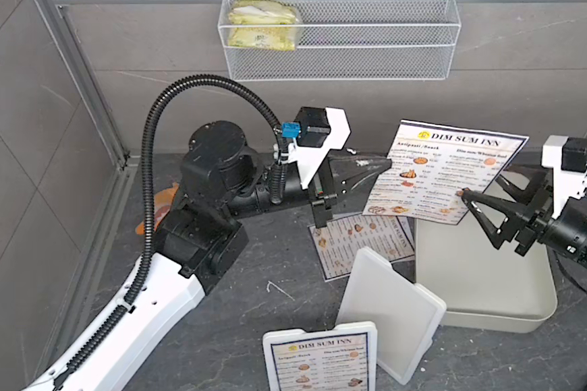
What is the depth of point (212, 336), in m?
0.932
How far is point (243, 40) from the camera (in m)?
0.884
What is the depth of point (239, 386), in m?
0.871
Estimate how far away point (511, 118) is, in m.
1.193
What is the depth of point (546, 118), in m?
1.201
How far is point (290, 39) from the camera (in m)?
0.888
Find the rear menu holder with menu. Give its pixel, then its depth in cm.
(407, 315), 75.2 cm
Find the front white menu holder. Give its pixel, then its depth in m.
(331, 372), 0.763 m
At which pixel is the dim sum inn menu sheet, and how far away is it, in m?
(326, 375), 0.767 m
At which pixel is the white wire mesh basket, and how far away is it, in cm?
(410, 39), 90.6 cm
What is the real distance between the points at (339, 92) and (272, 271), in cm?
43.7
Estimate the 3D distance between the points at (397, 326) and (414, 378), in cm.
10.9
